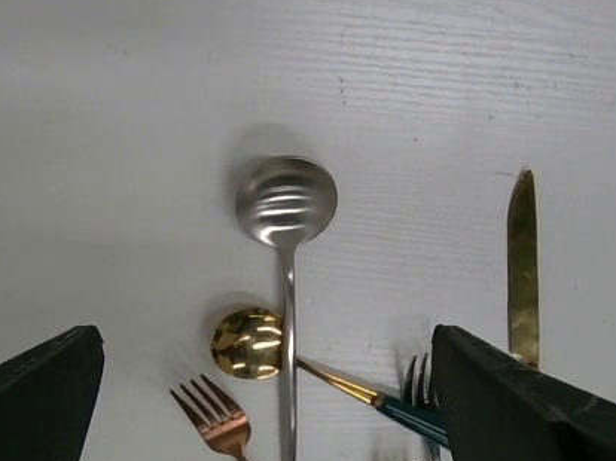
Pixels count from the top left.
Question: Between the surface at (253, 445) and the silver spoon at (284, 200), how far is it? Answer in cm. A rough figure will do. Say it as you would aloud.
Answer: Fourteen centimetres.

Question: Determine whether the silver spoon at (284, 200) is located at a distance greater than 50 centimetres from the camera.
Answer: No.

Question: Could you work out the distance between the surface at (463, 20) and the surface at (292, 186)? Answer in cm. A rough figure will do. Say it as you would aloud.
Answer: Twelve centimetres.

